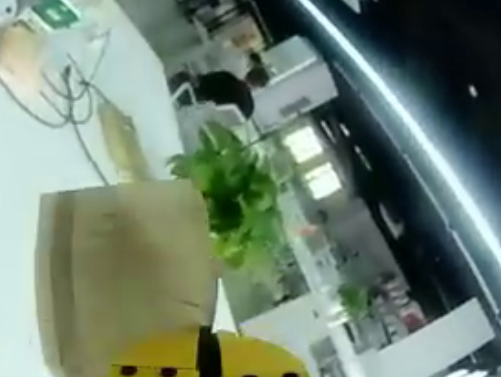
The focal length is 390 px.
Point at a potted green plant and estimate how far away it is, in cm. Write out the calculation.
Pixel: (225, 169)
Edges: (202, 135), (271, 260)
Apparent size = √((271 - 202)² + (260 - 135)²) = 143 px
Real size ≈ 33.3 cm
Depth = focal length × real size / apparent size = 390 × 33.3 / 143 = 90.8 cm
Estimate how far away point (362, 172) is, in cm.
616.9
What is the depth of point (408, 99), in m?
4.102
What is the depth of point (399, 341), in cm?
425.2
